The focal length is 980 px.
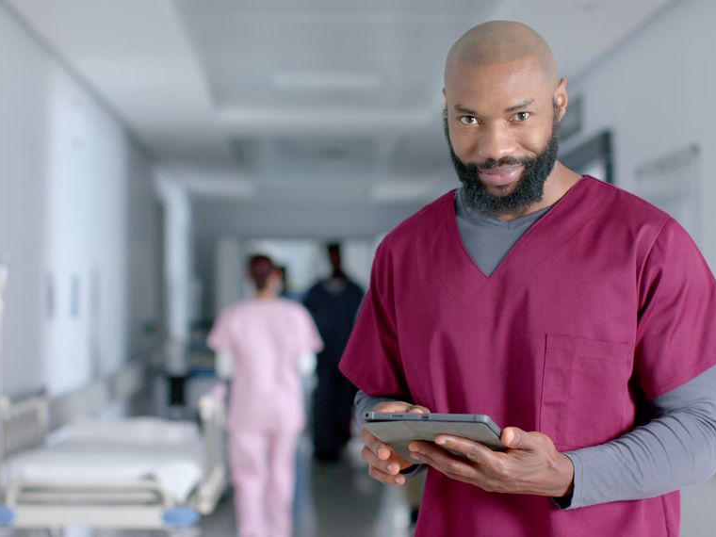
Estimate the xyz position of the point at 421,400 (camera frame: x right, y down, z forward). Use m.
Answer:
(0.09, 0.19, 1.39)

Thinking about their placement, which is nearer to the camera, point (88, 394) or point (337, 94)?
point (88, 394)

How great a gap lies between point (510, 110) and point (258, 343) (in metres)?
3.65

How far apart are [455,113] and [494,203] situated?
135mm

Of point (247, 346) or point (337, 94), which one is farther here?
point (337, 94)

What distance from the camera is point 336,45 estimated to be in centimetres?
587

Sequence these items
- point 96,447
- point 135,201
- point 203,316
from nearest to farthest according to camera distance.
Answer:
point 96,447
point 135,201
point 203,316

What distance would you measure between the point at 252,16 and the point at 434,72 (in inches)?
68.7

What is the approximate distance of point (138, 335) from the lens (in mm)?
8152

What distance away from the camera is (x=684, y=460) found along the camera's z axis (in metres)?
1.24

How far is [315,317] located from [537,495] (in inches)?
244

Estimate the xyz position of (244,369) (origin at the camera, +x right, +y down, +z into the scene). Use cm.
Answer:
(-56, 50, 482)

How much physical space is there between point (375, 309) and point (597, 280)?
382mm

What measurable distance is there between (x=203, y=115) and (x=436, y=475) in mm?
5894

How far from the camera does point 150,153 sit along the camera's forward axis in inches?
344

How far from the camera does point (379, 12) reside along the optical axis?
200 inches

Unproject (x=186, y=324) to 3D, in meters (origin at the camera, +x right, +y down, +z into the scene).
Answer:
(-2.08, 0.68, 11.87)

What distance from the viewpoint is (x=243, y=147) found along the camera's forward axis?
9548mm

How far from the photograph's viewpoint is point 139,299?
8.21 meters

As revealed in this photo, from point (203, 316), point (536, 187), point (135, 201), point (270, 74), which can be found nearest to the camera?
point (536, 187)

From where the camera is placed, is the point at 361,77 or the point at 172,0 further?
the point at 361,77

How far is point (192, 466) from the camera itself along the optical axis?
355cm

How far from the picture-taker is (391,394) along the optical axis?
151cm
